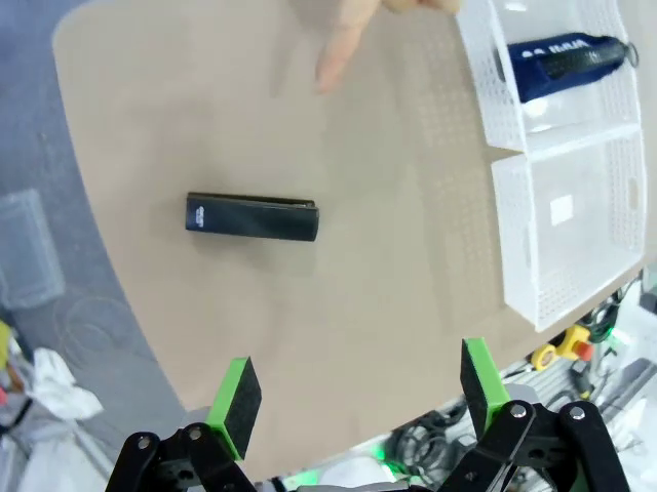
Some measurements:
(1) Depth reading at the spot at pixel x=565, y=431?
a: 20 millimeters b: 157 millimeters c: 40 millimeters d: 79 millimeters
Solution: d
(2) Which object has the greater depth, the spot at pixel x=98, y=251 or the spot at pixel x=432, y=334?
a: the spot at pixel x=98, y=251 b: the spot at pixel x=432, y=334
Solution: a
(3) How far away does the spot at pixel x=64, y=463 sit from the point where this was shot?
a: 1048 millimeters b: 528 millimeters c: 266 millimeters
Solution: a
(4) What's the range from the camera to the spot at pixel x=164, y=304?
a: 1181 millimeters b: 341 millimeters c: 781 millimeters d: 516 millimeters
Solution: b
